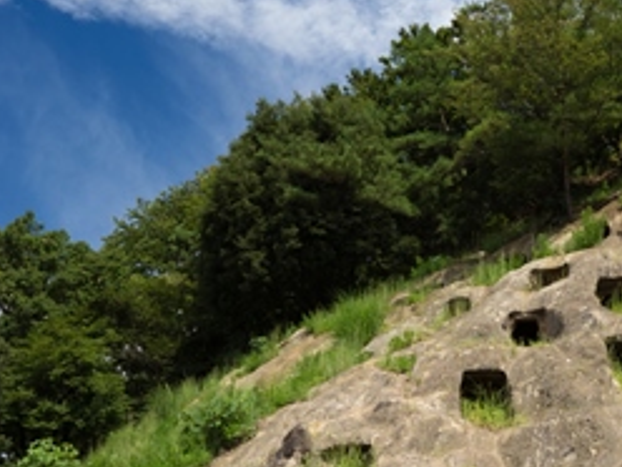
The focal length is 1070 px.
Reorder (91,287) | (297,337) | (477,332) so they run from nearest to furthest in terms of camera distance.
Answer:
(477,332), (297,337), (91,287)

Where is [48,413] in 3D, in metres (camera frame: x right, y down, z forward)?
(-7.80, 5.41, 32.77)

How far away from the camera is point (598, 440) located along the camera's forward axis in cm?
1494

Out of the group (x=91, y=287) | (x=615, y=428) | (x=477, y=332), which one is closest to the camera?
(x=615, y=428)

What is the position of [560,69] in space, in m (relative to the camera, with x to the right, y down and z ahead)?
(5.92, -3.88, 25.48)

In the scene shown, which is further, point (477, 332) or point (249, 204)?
point (249, 204)

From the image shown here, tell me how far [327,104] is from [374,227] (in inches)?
188

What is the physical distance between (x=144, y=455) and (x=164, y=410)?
6413mm

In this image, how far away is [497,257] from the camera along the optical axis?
26544 mm

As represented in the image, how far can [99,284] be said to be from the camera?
42.5 metres

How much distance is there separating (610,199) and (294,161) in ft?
30.2

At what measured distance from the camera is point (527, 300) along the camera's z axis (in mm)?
20965

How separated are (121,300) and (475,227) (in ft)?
41.7

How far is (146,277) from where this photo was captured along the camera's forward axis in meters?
40.2

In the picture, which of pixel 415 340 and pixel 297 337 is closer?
pixel 415 340

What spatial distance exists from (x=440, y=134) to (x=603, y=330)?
616 inches

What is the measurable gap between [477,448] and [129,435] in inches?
469

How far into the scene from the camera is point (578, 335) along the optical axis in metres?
18.8

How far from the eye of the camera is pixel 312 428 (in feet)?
55.7

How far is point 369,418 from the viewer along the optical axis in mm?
16813

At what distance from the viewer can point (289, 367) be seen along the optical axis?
2446 centimetres

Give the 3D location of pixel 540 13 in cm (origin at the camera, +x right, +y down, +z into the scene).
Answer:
(555, -526, 2611)

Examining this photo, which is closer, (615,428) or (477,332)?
(615,428)
